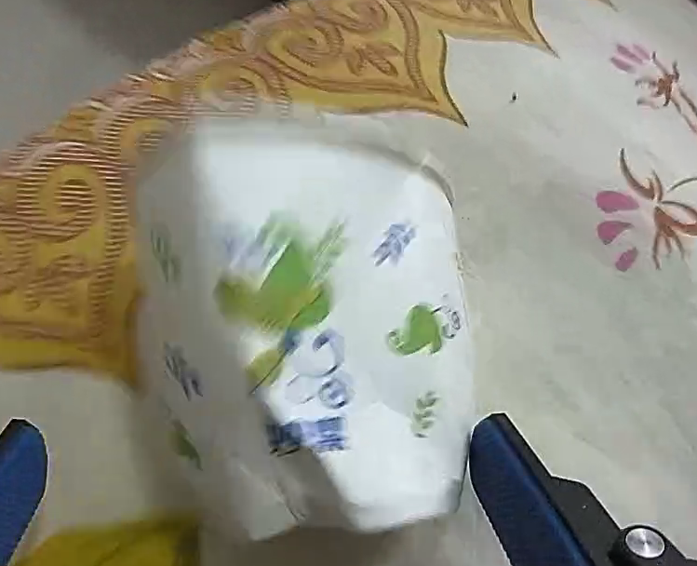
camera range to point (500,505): 10.2 centimetres.
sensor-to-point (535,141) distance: 17.3 centimetres.
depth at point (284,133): 11.4 centimetres.
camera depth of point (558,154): 17.2 centimetres.
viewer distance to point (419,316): 11.3 centimetres.
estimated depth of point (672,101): 19.2 centimetres.
